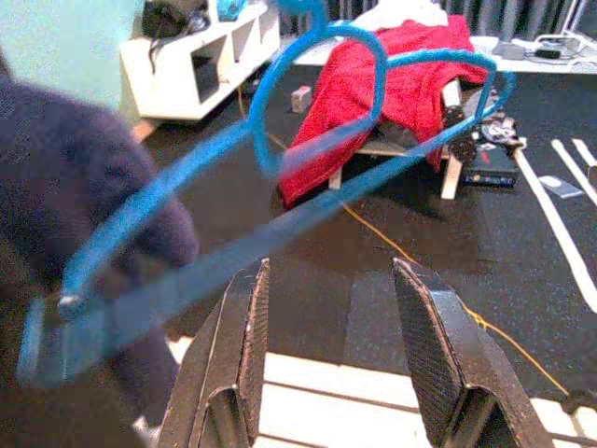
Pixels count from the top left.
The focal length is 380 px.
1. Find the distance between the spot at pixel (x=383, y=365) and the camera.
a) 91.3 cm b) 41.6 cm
a
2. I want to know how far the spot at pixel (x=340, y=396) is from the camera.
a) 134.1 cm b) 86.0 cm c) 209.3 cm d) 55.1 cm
b
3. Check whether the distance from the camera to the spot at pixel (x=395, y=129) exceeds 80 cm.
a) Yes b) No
a
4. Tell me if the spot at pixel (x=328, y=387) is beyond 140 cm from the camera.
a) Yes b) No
b
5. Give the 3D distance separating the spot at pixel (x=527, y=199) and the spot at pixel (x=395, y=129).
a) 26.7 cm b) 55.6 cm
b
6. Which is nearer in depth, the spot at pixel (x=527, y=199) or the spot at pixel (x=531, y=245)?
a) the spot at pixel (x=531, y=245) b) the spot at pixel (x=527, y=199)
a
